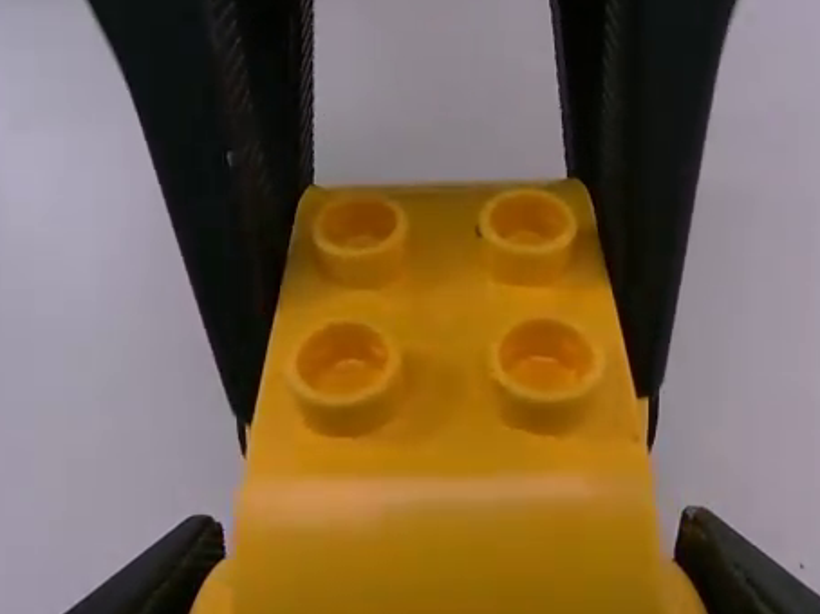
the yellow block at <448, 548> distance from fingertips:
0.044 metres.
